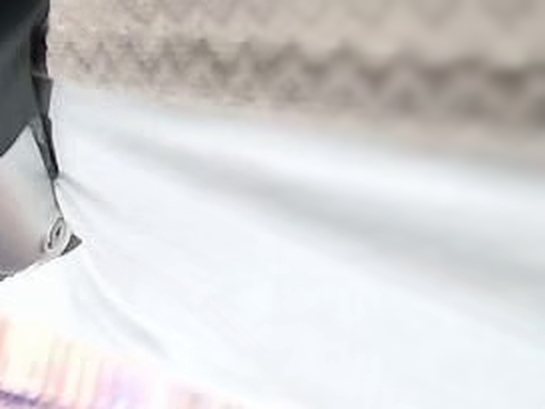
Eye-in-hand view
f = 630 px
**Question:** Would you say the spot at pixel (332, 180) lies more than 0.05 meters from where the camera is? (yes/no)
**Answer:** Yes.

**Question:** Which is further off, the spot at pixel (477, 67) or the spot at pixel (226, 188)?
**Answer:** spot at pixel (226, 188)

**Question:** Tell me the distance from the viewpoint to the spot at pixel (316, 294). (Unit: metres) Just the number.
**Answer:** 0.108

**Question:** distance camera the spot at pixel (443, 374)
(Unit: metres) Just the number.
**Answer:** 0.115

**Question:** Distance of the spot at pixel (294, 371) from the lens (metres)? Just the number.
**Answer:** 0.134

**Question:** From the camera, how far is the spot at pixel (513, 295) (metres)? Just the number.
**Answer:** 0.094

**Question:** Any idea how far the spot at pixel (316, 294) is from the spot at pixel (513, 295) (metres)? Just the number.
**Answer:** 0.028

